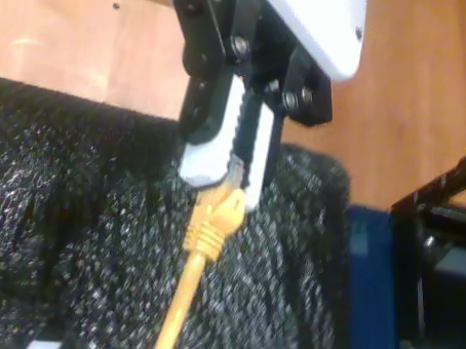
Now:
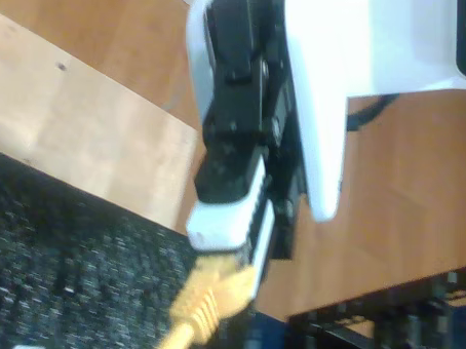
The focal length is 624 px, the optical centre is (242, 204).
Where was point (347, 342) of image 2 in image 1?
[457, 216]
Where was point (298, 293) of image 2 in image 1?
hidden
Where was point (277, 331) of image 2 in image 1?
[382, 220]
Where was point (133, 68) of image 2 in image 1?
hidden
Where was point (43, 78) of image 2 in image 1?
[102, 21]
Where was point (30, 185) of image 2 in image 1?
[103, 118]
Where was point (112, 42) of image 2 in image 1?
out of view
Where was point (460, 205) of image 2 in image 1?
out of view
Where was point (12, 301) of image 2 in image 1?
[111, 227]
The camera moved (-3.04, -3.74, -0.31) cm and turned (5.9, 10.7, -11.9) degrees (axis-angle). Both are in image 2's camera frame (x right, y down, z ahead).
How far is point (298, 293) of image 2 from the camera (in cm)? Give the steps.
Match in image 1: hidden, so can't triangulate
Depth by eye ≈ 196.1 cm
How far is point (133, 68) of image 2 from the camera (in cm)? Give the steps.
Match in image 1: hidden, so can't triangulate
Depth by eye ≈ 181.6 cm
